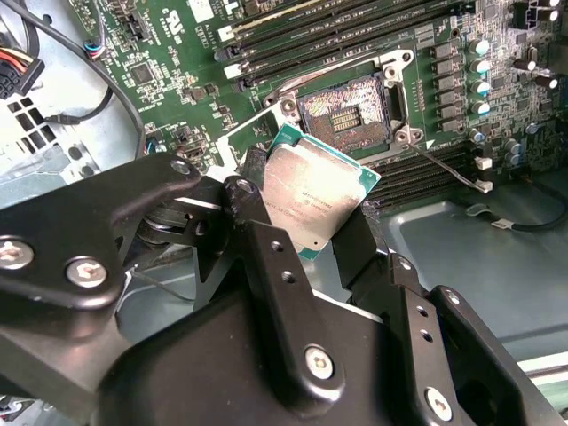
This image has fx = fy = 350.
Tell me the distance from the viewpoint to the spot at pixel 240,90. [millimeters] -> About 220 mm from the camera.
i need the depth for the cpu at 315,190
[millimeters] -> Around 141 mm.
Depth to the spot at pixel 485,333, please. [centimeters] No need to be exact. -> About 10 cm from the camera.
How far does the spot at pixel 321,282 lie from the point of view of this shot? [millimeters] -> I'd estimate 260 mm.
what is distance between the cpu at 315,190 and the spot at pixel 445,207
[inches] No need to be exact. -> Estimated: 7 in.
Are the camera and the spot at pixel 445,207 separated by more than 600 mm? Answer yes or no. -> no
